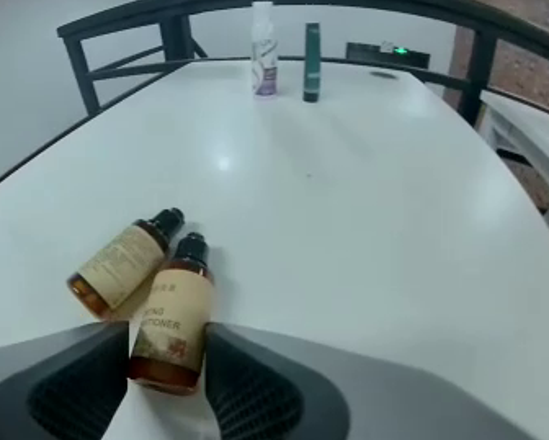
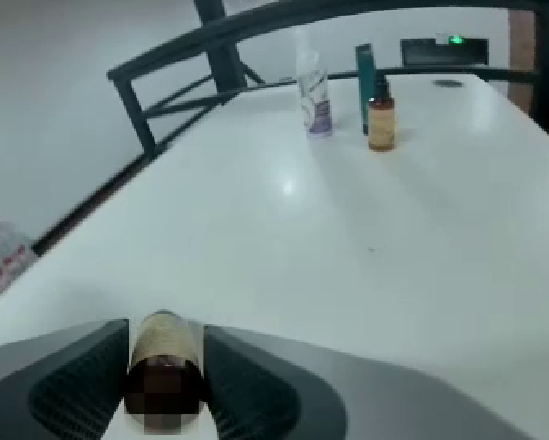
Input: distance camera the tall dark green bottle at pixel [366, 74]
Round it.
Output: 29 cm
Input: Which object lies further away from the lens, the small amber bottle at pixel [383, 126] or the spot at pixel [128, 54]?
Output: The spot at pixel [128, 54]
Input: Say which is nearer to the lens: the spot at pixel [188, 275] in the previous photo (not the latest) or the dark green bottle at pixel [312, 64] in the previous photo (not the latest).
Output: The spot at pixel [188, 275] in the previous photo (not the latest)
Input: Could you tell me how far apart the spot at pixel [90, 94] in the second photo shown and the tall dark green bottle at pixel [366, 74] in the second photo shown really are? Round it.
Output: 251 cm
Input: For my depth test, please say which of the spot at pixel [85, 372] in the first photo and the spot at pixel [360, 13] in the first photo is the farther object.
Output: The spot at pixel [360, 13] in the first photo
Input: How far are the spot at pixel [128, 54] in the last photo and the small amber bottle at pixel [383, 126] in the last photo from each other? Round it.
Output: 294 cm
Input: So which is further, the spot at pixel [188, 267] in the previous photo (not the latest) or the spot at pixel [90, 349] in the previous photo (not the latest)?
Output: The spot at pixel [188, 267] in the previous photo (not the latest)
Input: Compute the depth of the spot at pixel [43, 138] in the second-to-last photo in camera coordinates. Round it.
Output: 152 cm
